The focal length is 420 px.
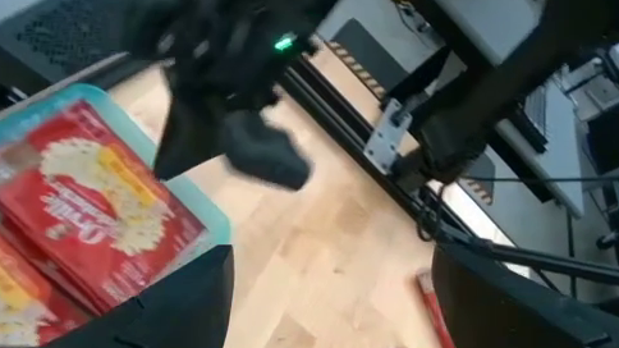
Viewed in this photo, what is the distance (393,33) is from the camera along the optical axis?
9.704 ft

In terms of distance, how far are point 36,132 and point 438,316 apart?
1.731 feet

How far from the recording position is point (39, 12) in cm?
73.8

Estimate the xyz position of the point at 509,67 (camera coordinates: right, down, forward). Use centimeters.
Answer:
(22.1, -11.8, 46.9)

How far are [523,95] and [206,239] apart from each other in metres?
0.382

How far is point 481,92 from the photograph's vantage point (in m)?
0.510

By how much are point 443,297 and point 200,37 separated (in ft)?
0.604

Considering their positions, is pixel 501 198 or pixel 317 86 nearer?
pixel 317 86

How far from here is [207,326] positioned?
0.269 ft

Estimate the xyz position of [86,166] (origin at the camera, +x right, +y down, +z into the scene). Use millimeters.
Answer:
(-184, -6, 334)

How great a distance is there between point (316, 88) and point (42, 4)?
0.539 meters

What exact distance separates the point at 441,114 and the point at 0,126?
1.633 ft

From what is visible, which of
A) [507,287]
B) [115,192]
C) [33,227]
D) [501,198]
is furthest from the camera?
[501,198]

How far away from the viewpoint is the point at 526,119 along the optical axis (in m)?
0.947

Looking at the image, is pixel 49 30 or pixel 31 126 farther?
pixel 49 30

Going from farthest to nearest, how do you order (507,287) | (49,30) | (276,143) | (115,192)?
(49,30) → (115,192) → (276,143) → (507,287)

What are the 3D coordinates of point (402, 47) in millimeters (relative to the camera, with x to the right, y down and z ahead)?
(641, -874, 2940)

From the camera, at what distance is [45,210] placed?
30.6cm

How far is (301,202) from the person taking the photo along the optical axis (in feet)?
1.758

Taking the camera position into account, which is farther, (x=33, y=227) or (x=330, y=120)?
(x=330, y=120)

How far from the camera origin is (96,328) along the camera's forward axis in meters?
0.061

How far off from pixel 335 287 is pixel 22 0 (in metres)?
1.480

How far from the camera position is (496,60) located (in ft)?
2.797
